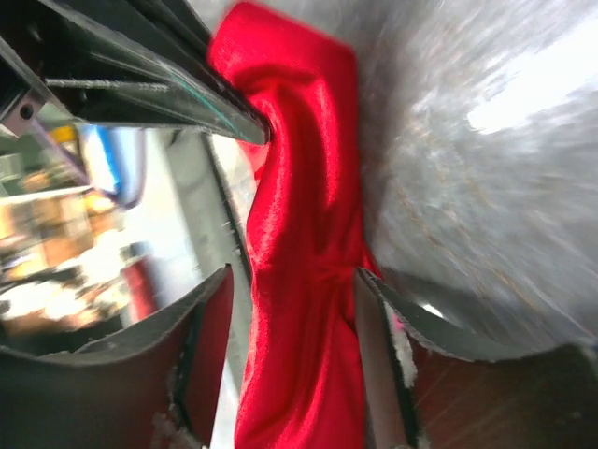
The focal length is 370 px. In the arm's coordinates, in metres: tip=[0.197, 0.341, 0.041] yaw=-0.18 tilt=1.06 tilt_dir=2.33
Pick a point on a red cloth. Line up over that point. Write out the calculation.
Red cloth: pixel (302, 393)
Spot straight below the gripper: (292, 276)
Offset right in the picture ≈ 0.006 m
Offset up in the picture ≈ -0.055 m
Picture right, in the arm's axes = (cos(yaw), sin(yaw)) = (cos(-0.18), sin(-0.18)) = (0.984, -0.179)
Picture up, in the arm's axes = (-sin(yaw), cos(yaw)) = (0.179, 0.984)
Move = offset right × picture right + offset up × picture up = 0.006 × (0.984, -0.179) + (-0.055) × (0.179, 0.984) = (-0.004, -0.055) m
Goal = tip + move = (0.197, 0.341) + (-0.004, -0.055) = (0.193, 0.286) m
Distance to move = √((-0.004)² + (-0.055)²) = 0.055 m
Lined up before moving (within 0.02 m)? 0.055 ≥ 0.02, so no
